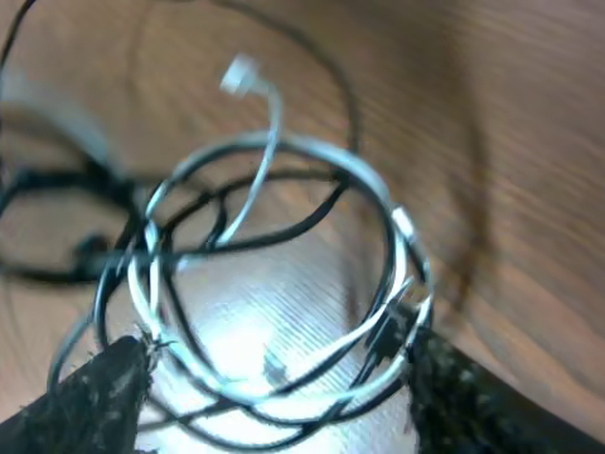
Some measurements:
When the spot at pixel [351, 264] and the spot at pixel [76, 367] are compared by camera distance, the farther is the spot at pixel [76, 367].
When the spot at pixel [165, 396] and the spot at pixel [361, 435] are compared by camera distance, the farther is the spot at pixel [165, 396].
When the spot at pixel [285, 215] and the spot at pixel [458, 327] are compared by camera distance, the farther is the spot at pixel [285, 215].
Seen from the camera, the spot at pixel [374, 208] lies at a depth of 26.3 cm.
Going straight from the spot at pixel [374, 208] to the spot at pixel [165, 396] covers 20.7 cm.
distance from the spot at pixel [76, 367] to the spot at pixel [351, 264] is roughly 25.3 cm
